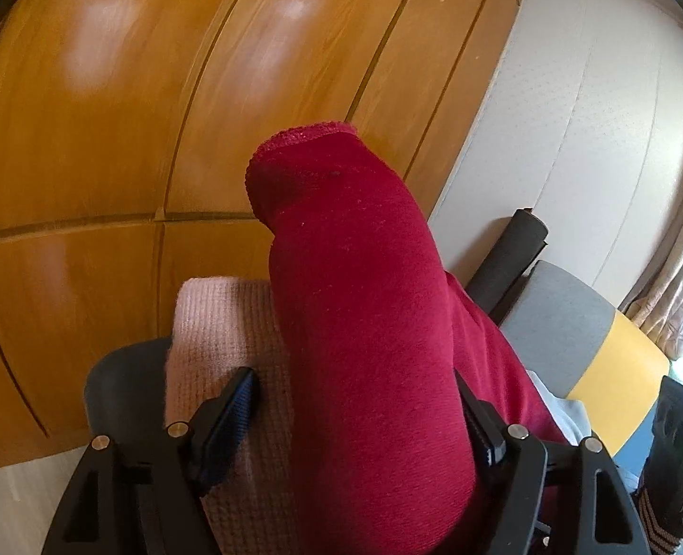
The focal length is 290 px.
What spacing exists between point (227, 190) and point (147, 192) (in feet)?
0.538

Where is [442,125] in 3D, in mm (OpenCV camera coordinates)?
(359, -551, 905)

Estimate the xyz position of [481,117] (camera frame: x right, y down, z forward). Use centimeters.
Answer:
(62.4, -72.8, 106.6)

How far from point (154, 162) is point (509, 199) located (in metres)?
1.239

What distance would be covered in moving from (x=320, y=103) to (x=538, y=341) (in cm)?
98.9

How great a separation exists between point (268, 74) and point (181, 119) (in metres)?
0.175

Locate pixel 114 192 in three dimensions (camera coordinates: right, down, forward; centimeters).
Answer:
(-36.2, -14.1, 34.9)

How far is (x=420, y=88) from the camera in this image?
71.4 centimetres

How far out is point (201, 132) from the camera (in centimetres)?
41.0

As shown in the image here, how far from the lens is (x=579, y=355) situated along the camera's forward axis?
73.4 cm

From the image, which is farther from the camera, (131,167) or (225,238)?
(225,238)

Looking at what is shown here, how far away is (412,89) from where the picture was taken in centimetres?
69.9

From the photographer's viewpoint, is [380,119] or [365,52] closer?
[365,52]

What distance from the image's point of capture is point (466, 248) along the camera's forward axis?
4.018 ft

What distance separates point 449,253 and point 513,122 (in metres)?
0.694

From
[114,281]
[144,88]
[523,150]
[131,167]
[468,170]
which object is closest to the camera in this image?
[144,88]

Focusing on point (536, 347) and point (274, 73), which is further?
point (536, 347)

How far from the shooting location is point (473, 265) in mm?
1213

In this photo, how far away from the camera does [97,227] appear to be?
351mm

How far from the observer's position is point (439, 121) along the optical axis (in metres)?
0.871

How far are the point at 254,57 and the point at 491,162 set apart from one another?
1.077 meters

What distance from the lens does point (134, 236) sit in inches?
16.45

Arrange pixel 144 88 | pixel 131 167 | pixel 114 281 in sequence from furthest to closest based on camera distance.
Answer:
pixel 114 281, pixel 131 167, pixel 144 88
